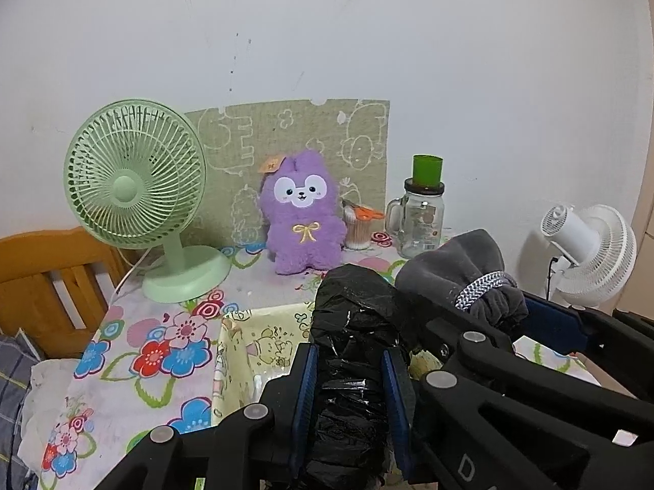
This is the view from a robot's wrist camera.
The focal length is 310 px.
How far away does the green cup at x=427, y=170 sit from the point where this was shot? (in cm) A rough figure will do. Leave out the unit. 49
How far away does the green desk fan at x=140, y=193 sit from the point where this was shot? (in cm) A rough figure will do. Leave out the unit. 32
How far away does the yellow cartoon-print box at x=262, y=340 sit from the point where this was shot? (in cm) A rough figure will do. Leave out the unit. 30
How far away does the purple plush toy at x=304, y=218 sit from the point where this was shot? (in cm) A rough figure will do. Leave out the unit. 50
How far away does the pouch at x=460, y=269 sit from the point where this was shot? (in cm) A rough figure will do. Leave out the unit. 13
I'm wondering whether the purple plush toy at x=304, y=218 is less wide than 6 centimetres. No.
